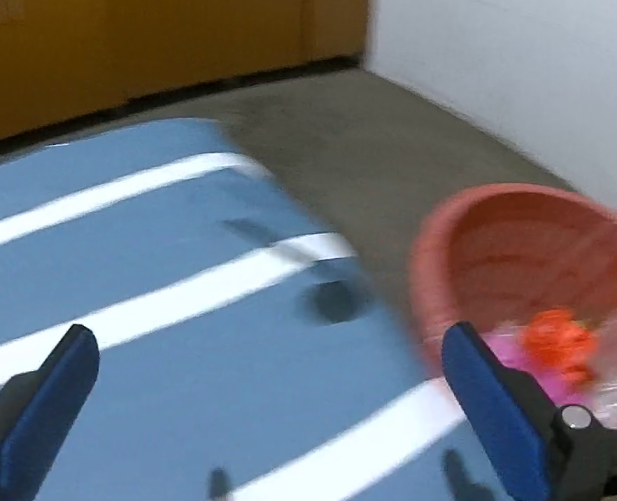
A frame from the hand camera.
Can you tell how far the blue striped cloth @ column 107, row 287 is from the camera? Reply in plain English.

Somewhere near 24.7 centimeters.

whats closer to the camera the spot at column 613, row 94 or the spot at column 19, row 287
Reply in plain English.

The spot at column 19, row 287, it seems.

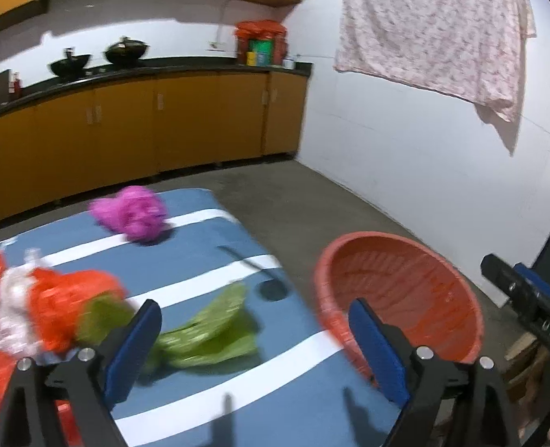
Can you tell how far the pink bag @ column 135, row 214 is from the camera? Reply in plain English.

Somewhere near 29.2 centimeters.

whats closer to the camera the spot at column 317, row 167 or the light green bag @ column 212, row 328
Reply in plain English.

The light green bag @ column 212, row 328, it seems.

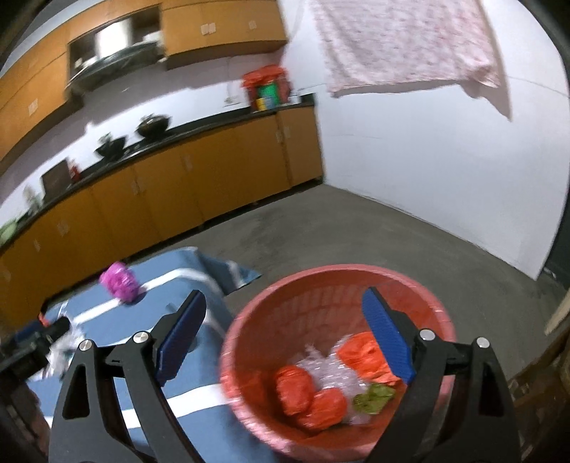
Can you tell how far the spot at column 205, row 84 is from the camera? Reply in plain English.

Somewhere near 166.2 centimeters.

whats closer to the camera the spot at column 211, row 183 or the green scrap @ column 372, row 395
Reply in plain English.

The green scrap @ column 372, row 395, it seems.

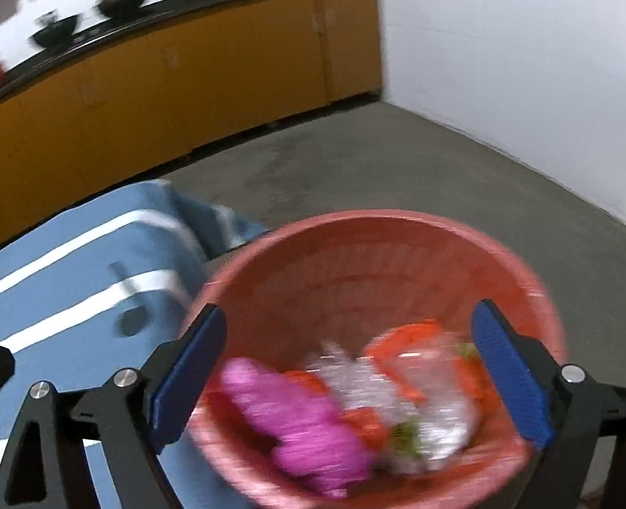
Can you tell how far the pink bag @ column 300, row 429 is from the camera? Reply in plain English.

Somewhere near 22.2 centimeters.

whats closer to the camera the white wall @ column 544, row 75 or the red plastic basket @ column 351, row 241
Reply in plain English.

The red plastic basket, it seems.

